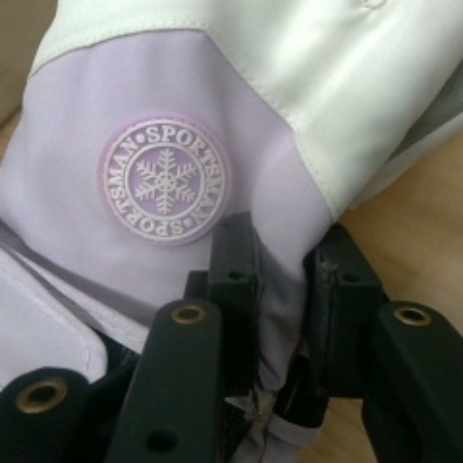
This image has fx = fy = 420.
### Before I do anything, I need to know how wide the snowflake badge is.
3 centimeters

### Find the distance between the snowflake badge and the camera.
9 centimeters

